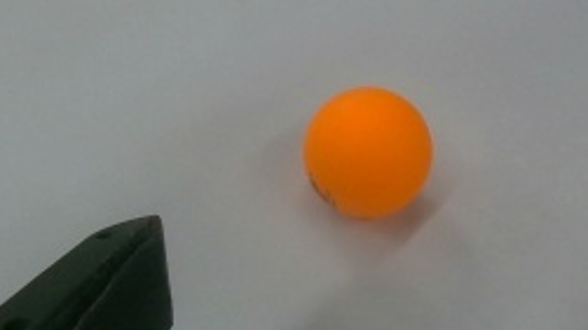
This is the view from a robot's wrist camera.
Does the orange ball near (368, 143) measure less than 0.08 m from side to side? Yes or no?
yes
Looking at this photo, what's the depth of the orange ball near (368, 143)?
143 mm
